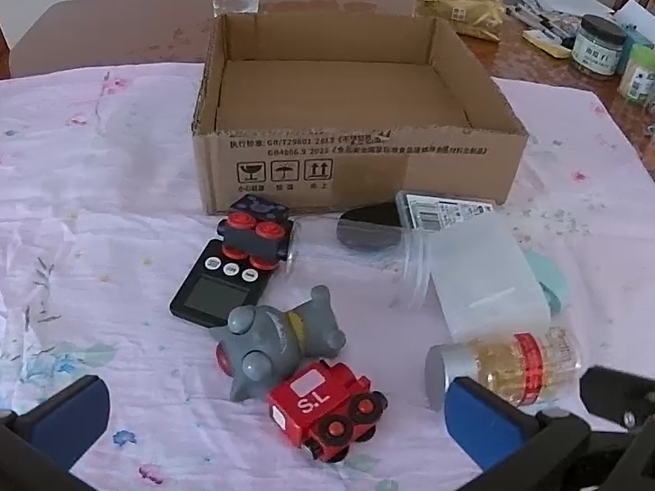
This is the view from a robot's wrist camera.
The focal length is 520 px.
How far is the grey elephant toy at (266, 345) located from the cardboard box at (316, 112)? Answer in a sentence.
The distance separating the grey elephant toy at (266, 345) and the cardboard box at (316, 112) is roughly 27.5 cm.

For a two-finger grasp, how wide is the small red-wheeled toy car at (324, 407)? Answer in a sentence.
From the image, the width of the small red-wheeled toy car at (324, 407) is estimated at 5.4 cm.

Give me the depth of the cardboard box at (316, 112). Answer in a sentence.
The distance between the lens and the cardboard box at (316, 112) is 47.5 cm.

